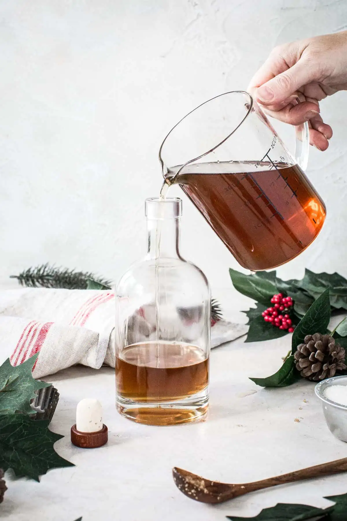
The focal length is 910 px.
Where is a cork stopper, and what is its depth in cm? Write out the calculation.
Location: (89, 425)
Edges: (89, 398), (89, 448)
Size in pixels = 448 - 398 = 50 px
True size ≈ 3.9 cm
Depth = focal length · true size / size in pixels = 910 · 3.9 / 50 = 71.0 cm
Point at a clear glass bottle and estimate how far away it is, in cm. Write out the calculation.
Location: (162, 328)
Edges: (162, 424), (164, 199)
Size in pixels = √((164 - 162)² + (424 - 199)²) = 225 px
True size ≈ 19.5 cm
Depth = focal length · true size / size in pixels = 910 · 19.5 / 225 = 78.9 cm
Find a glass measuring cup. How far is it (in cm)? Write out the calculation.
Location: (245, 179)
Edges: (192, 111), (300, 251)
Size in pixels = √((300 - 192)² + (251 - 111)²) = 177 px
True size ≈ 14.1 cm
Depth = focal length · true size / size in pixels = 910 · 14.1 / 177 = 72.5 cm
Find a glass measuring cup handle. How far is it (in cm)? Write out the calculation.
Location: (302, 143)
Edges: (299, 98), (304, 171)
Size in pixels = √((304 - 299)² + (171 - 98)²) = 73 px
True size ≈ 6.4 cm
Depth = focal length · true size / size in pixels = 910 · 6.4 / 73 = 79.8 cm
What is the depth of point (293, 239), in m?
0.73
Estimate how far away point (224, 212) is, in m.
0.72
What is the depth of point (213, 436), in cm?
73.9
